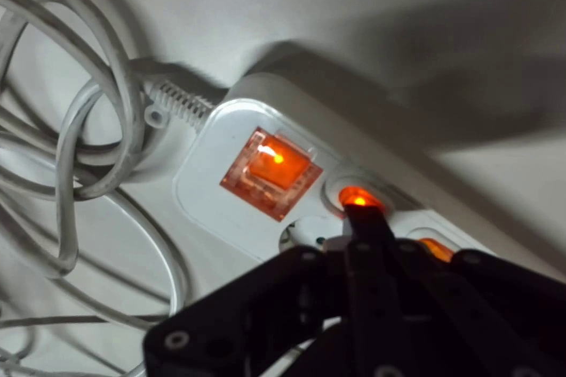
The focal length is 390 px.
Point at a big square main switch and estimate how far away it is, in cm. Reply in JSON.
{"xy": [278, 163], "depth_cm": 16.4}
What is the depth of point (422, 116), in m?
0.183
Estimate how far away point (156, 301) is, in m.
0.287
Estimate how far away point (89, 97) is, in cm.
19.7
